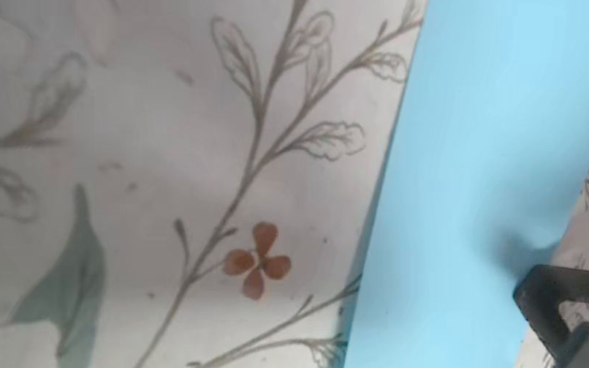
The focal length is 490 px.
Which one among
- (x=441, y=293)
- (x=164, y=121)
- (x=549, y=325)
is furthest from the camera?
(x=549, y=325)

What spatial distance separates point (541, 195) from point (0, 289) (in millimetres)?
150

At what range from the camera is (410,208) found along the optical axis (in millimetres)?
119

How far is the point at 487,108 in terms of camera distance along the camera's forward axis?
0.420 ft

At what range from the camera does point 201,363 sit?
92mm

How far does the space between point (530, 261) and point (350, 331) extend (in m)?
0.09

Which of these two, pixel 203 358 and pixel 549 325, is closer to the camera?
pixel 203 358

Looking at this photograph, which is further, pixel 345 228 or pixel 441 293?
pixel 441 293

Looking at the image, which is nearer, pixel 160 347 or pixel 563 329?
pixel 160 347

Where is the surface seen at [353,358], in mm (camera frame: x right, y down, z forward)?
(14, 41, 117)

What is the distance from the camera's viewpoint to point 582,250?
18.9 cm

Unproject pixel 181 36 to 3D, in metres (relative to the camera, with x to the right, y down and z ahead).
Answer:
(-0.016, -0.020, 0.080)

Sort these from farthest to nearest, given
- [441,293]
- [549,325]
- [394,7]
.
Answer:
1. [549,325]
2. [441,293]
3. [394,7]

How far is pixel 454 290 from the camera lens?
0.14 m

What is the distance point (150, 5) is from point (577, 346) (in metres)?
0.12

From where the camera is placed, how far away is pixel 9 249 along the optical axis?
7.2cm

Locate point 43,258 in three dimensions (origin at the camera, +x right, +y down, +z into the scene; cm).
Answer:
(-3.5, 1.0, 7.4)

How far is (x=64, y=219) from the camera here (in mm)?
75

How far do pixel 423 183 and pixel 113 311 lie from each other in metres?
0.07

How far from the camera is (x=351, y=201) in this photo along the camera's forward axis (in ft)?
0.35

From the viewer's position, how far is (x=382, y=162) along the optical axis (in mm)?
110

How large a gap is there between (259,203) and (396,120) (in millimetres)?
37

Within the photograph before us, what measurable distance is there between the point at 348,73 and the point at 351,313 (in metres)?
0.05
